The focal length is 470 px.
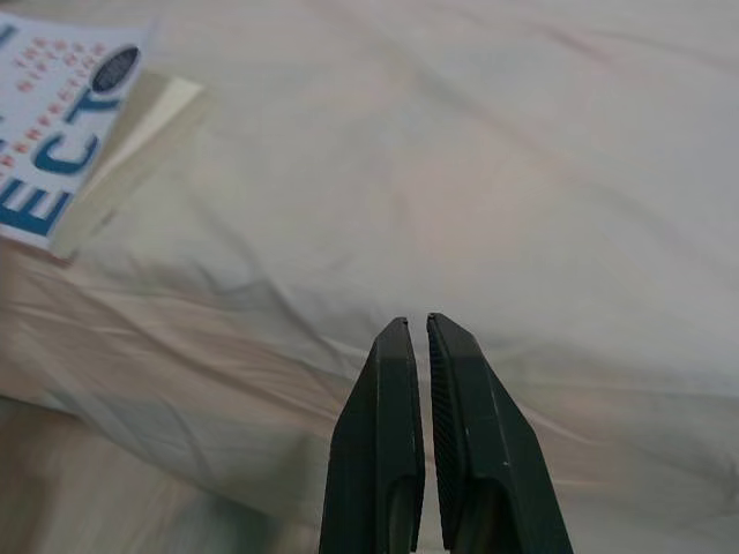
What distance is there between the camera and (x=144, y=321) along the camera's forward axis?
9.79 inches

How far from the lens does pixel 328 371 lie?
238mm

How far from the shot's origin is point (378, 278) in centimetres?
21.1

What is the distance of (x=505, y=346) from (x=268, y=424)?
0.516ft

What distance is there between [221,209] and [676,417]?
22.9 centimetres

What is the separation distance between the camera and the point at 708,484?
0.226 m

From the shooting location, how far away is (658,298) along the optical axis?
0.199 metres

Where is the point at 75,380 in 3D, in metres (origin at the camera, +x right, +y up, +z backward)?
(-0.190, -0.072, -0.302)

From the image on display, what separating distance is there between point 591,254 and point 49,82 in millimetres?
304

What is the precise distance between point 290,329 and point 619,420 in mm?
158

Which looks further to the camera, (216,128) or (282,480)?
(282,480)

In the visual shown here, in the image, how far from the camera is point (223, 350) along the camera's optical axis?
0.249 meters

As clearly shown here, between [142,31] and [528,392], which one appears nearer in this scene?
[528,392]

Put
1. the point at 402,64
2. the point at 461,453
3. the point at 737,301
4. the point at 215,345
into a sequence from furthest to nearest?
1. the point at 402,64
2. the point at 215,345
3. the point at 737,301
4. the point at 461,453

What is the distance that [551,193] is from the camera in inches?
9.23

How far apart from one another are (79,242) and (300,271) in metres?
0.112

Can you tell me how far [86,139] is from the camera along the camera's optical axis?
240 mm

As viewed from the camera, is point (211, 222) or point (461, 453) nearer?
point (461, 453)

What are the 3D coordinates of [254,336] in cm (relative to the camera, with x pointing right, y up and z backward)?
(-5.8, -3.4, -23.6)

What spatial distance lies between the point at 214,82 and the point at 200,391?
0.190 metres

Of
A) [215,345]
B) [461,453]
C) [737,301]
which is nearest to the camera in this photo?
[461,453]

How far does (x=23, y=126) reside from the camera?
0.823 ft

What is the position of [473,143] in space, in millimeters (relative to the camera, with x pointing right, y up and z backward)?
(57, 69, -257)
